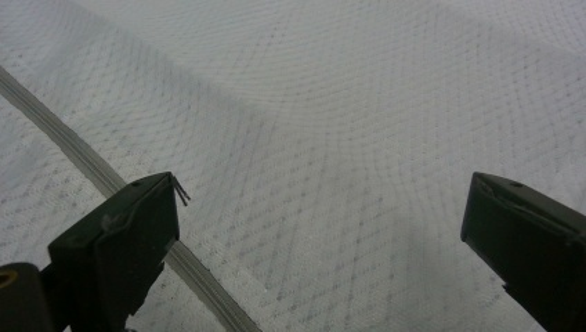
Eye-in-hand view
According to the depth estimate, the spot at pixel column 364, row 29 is 218 mm from the camera.
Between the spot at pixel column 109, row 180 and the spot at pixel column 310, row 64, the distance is 141 mm.
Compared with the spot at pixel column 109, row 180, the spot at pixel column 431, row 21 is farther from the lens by 66 mm.
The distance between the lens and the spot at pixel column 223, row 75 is 197 mm.
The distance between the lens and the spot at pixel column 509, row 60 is 204 mm.
